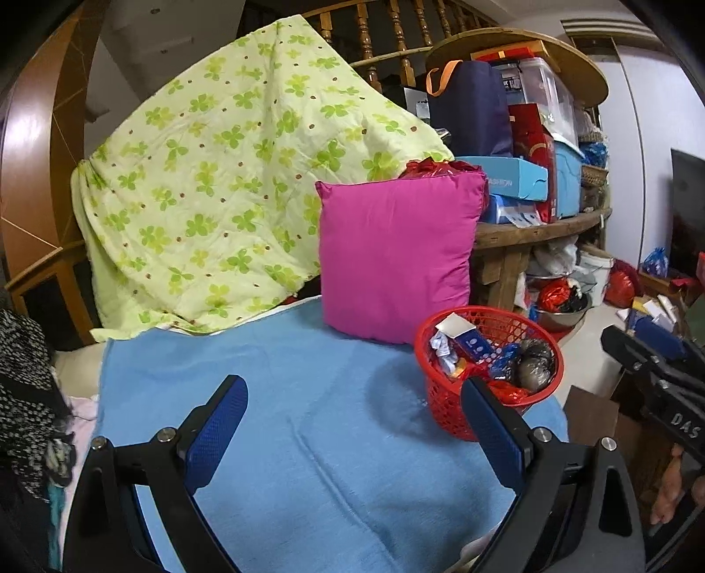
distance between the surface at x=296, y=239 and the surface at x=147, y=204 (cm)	64.1
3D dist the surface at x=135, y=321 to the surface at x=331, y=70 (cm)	126.9
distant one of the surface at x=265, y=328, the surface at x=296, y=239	surface at x=296, y=239
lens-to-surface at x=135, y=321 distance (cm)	82.0
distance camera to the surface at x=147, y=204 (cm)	78.7
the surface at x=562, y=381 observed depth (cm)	87.4
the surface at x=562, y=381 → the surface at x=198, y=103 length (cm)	194.9
